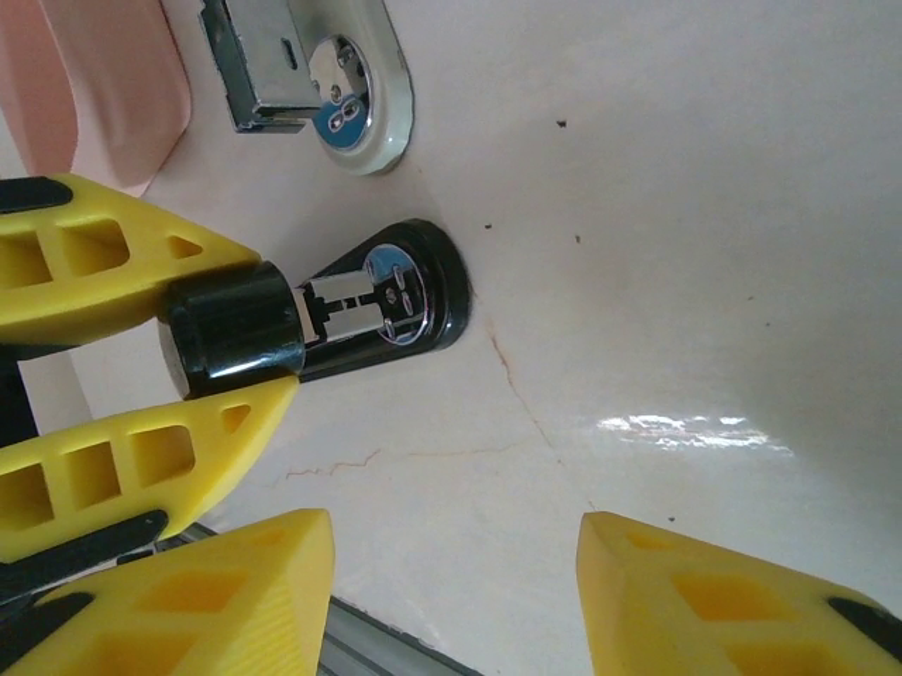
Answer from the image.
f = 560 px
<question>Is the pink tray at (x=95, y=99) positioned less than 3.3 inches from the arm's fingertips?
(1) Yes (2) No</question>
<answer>(2)</answer>
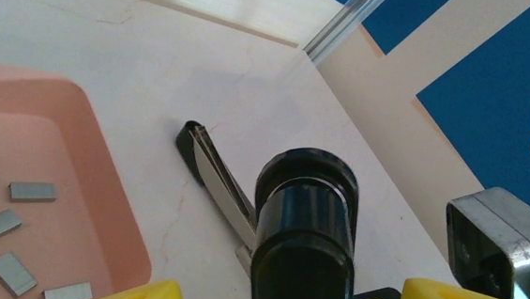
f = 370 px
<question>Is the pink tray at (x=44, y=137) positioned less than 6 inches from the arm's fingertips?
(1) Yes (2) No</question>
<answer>(2)</answer>
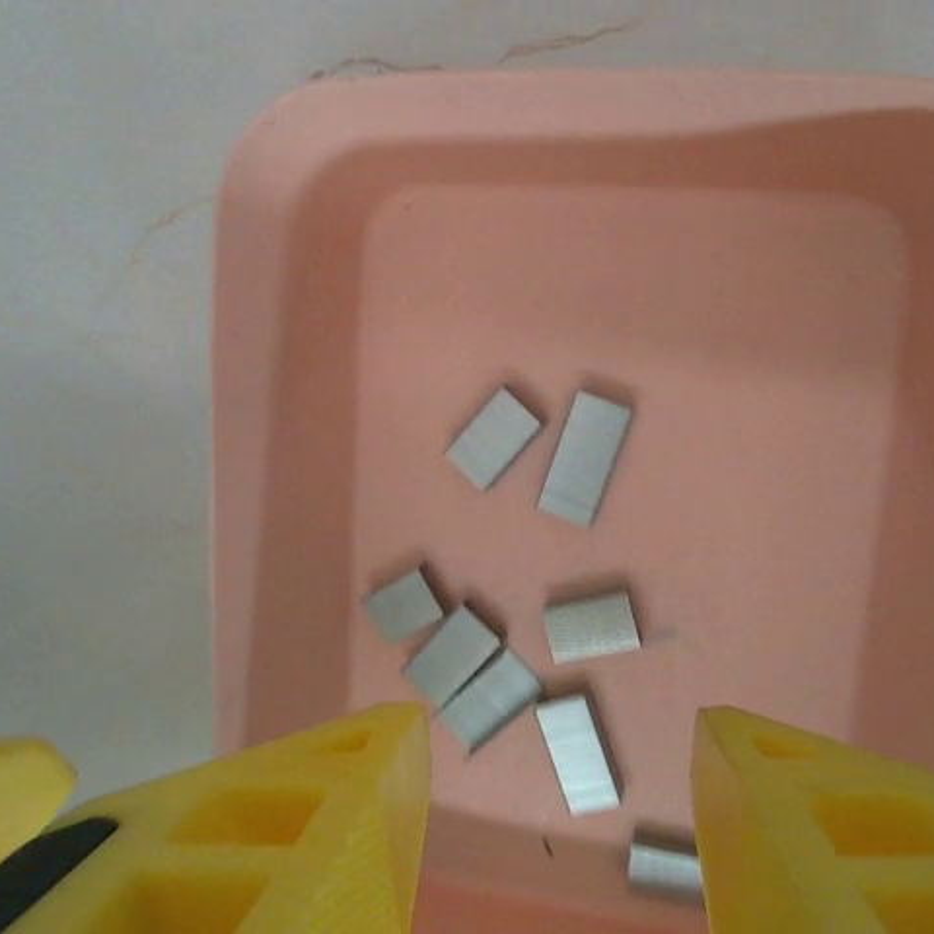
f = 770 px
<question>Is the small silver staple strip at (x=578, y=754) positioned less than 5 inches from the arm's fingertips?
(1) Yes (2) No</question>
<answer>(1)</answer>
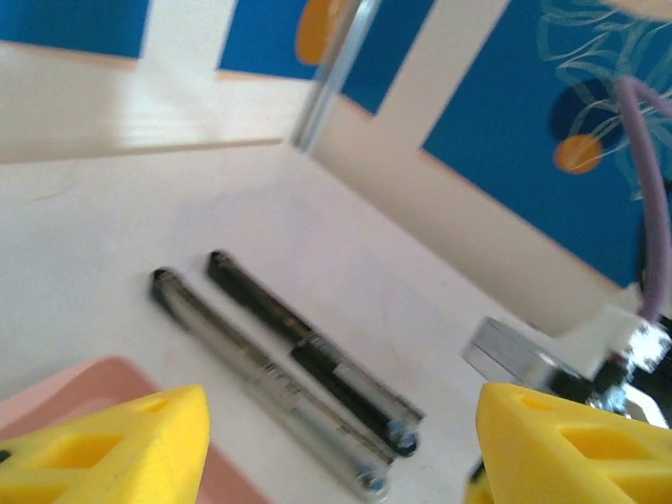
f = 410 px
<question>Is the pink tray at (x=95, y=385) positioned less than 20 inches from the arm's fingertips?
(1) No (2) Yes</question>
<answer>(2)</answer>
